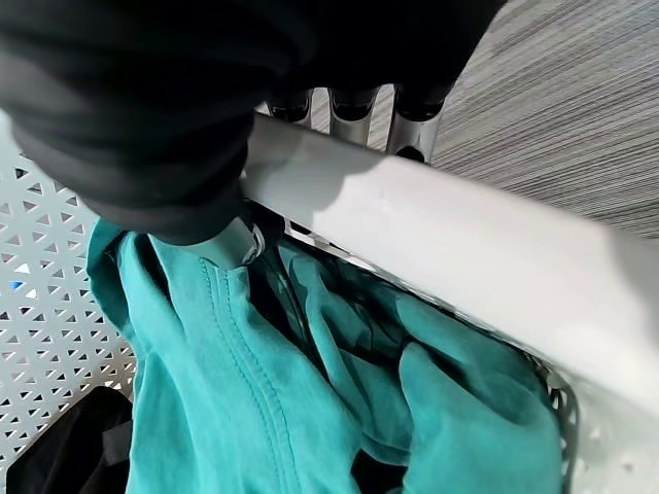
**distance from camera to the spot at (577, 240), in metres?**
approx. 0.061 metres

**Is the spot at (383, 208) in front of the spot at (636, 263), as seen from the camera?**
no

**Which lies at the greater depth: the spot at (144, 435) or the spot at (259, 448)?**
the spot at (144, 435)

**distance from camera to the spot at (515, 358), in metres?**
approx. 0.108 metres

**The spot at (287, 151) is how far from the camera, in metres?**
approx. 0.089 metres

